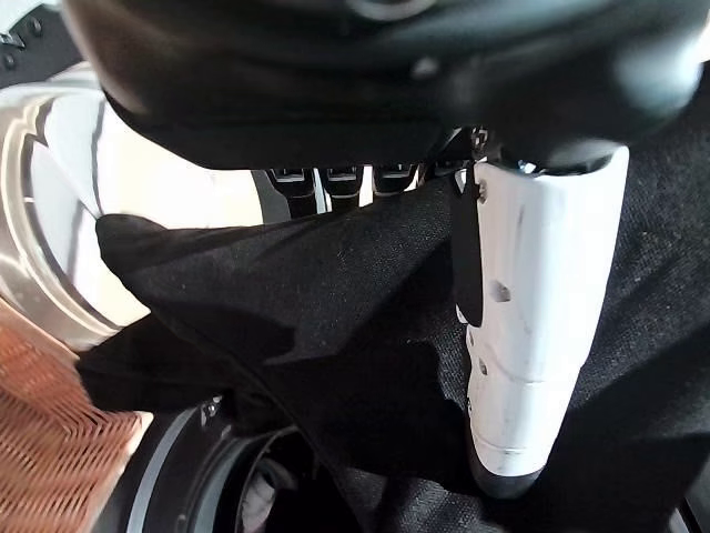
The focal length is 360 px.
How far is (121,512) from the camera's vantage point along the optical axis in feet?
1.016

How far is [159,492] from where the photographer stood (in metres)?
0.355

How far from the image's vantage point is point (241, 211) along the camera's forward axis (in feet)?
0.965

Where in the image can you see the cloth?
[323,334]

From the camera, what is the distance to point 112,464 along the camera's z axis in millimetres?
306

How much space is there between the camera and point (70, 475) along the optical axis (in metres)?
0.298

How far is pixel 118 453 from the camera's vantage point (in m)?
0.309

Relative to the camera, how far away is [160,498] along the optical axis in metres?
0.352

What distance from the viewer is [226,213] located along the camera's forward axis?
29.4cm
